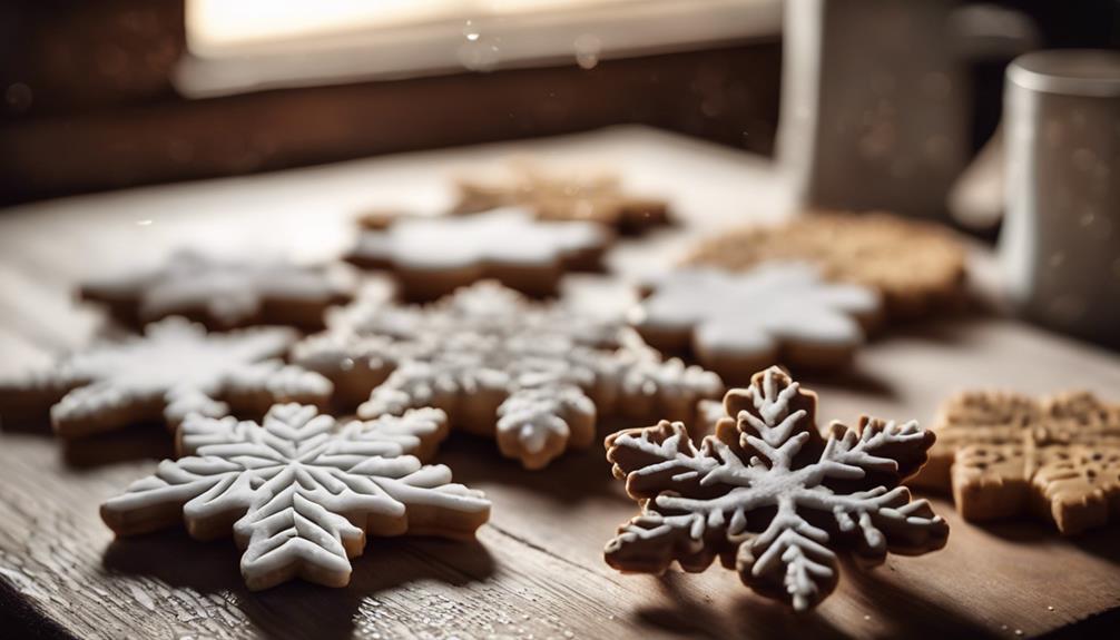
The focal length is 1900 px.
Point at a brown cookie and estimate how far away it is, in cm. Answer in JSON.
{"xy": [773, 494], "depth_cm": 39.9}
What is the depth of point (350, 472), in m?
0.43
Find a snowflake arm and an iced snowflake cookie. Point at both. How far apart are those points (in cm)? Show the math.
Snowflake arm: at (274, 386), depth ~ 47.4 cm
Iced snowflake cookie: at (502, 370), depth ~ 47.8 cm
Offset in the image plane ~ 5.7 cm
Depth offset = 47.8 - 47.4 = 0.4 cm
Total distance = sqrt(offset in the image plane**2 + depth offset**2) = sqrt(5.7**2 + 0.4**2) = 5.7 cm
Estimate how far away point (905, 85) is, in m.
0.62
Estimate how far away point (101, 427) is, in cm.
47.0
